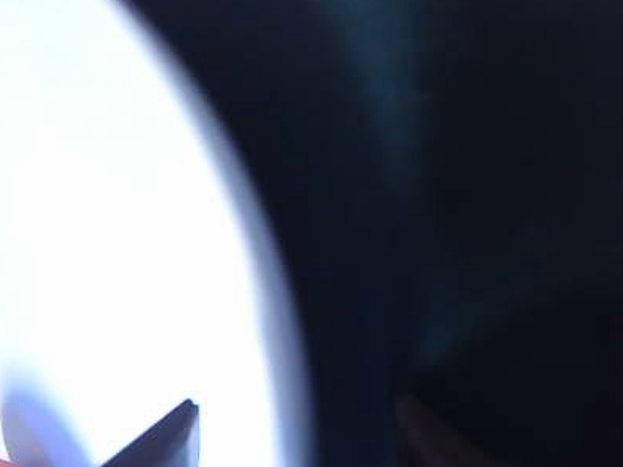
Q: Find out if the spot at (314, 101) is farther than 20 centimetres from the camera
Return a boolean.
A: False
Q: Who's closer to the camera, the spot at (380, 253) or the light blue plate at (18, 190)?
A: spot at (380, 253)
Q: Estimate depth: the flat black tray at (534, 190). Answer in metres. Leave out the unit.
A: 0.103
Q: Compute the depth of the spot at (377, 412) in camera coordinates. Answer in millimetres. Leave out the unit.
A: 130
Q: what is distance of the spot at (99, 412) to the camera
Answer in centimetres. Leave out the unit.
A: 17.7
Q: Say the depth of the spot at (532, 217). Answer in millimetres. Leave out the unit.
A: 104
